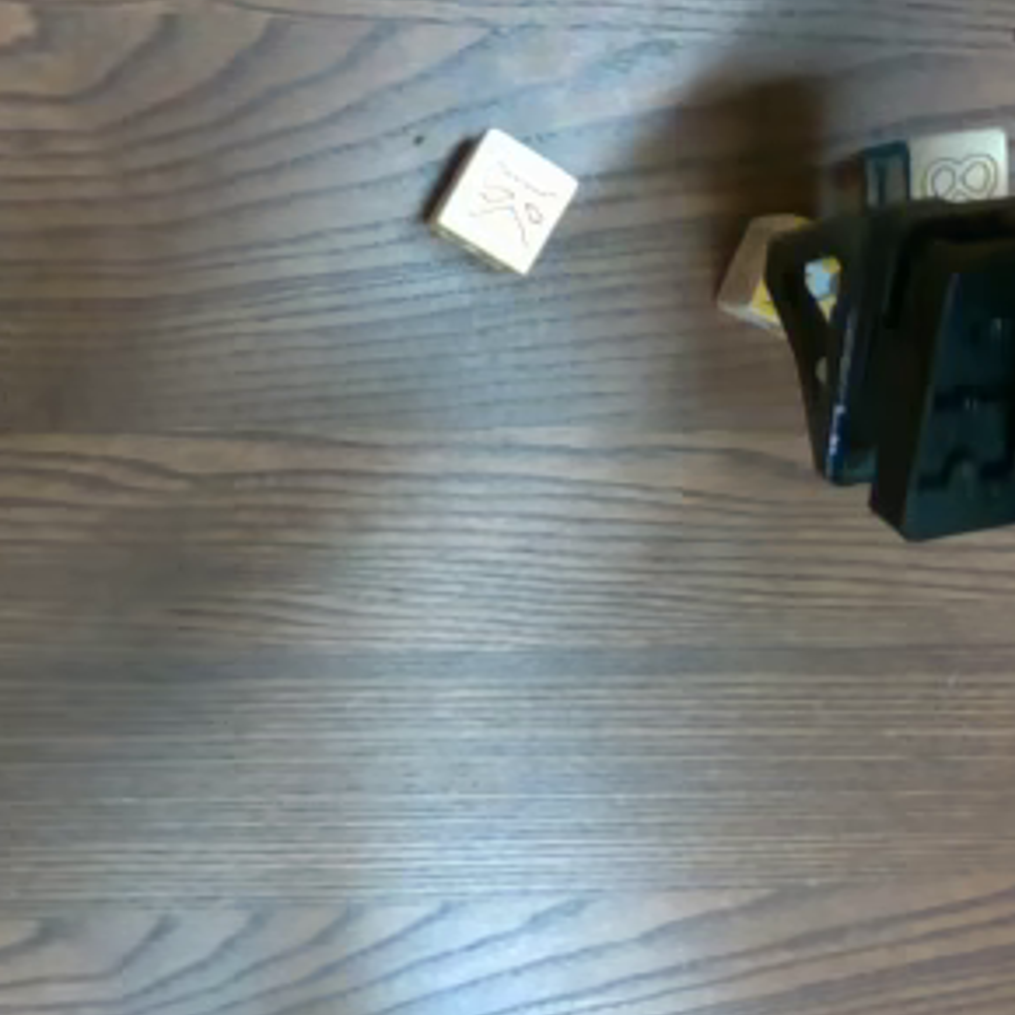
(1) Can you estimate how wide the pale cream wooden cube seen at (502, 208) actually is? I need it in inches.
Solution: ~1.2 inches
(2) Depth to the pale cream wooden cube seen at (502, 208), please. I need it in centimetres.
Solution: ~31.5 centimetres
